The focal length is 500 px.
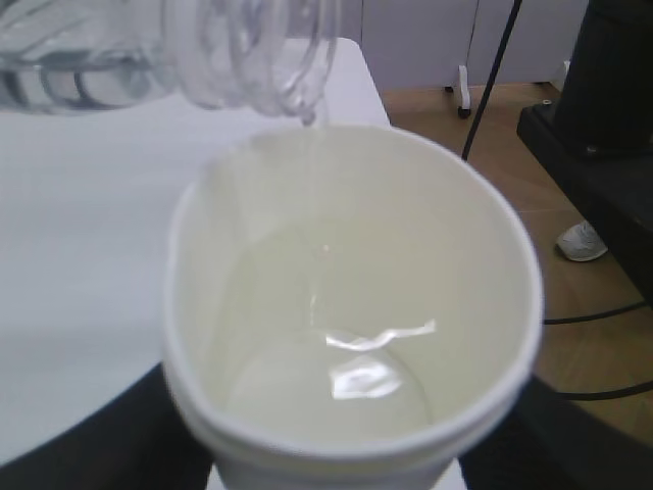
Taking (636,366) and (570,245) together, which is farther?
(570,245)

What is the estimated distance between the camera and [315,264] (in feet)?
0.437

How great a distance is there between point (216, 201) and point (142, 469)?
2.03 inches

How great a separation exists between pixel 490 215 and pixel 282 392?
0.073 m

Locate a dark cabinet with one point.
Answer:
(612, 112)

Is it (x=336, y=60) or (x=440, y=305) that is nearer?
(x=440, y=305)

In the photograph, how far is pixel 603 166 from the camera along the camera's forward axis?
13.74 inches

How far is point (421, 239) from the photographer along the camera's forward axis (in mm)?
119

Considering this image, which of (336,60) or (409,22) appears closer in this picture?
(336,60)

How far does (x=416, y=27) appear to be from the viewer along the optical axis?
1.879m

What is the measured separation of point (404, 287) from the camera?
0.423ft

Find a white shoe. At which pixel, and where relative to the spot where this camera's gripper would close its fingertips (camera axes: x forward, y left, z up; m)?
(584, 240), offset (1.312, -0.726, -0.002)

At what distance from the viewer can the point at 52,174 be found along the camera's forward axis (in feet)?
1.315

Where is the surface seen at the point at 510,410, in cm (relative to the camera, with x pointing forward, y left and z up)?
(8.2, -3.0, -3.0)

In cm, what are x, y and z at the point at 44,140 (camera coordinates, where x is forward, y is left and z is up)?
(43.8, 24.4, 7.6)

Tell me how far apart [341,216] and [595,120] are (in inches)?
11.86

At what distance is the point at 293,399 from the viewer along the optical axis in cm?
13.3

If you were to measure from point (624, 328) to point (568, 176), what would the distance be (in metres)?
1.124

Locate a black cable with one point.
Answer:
[598,316]

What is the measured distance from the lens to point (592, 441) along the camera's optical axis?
72 mm
